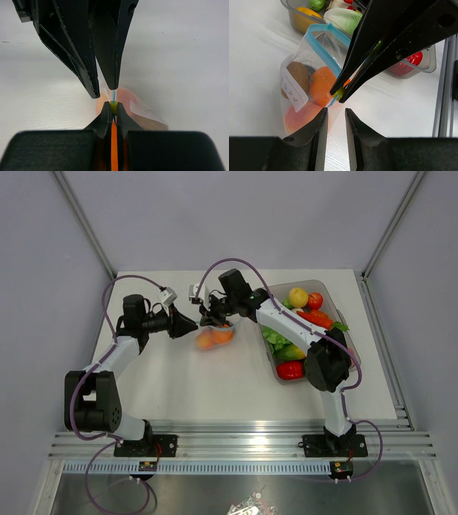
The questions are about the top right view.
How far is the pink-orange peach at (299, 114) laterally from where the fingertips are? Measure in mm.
60 millimetres left
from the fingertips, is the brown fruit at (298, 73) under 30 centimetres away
yes
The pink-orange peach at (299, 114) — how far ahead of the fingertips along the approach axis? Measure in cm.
about 3.9 centimetres
